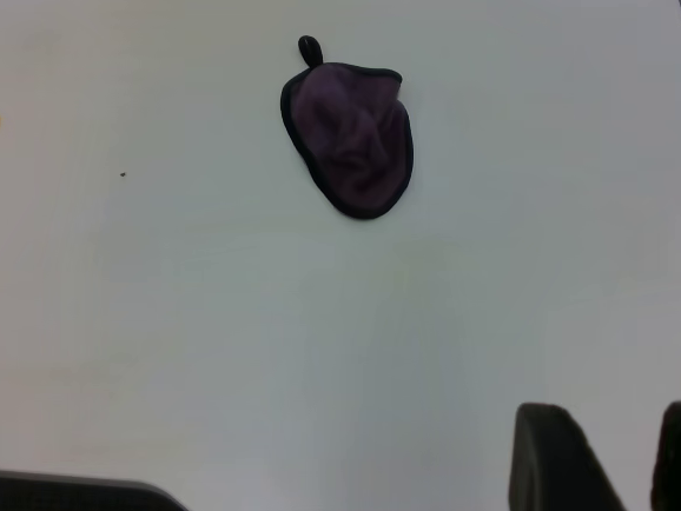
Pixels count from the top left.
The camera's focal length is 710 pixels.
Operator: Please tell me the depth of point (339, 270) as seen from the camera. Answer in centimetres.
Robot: 55.1 centimetres
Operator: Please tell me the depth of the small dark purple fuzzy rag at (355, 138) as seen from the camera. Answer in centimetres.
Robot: 58.1 centimetres
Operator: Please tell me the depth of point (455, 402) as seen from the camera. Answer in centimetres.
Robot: 50.2 centimetres
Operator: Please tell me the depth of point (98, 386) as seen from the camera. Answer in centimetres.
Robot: 48.8 centimetres
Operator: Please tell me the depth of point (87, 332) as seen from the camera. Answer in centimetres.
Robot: 50.8 centimetres
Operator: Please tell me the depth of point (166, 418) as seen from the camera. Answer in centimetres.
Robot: 47.9 centimetres
